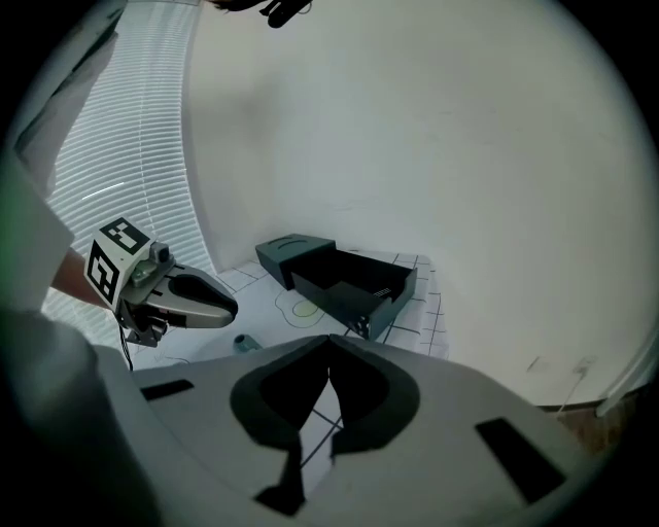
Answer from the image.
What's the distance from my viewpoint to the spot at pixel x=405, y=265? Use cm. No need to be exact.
33
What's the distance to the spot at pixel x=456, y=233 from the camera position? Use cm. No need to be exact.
29
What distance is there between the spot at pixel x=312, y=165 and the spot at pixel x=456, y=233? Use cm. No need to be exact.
44
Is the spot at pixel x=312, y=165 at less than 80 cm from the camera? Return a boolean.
True
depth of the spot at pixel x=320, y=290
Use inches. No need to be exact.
9
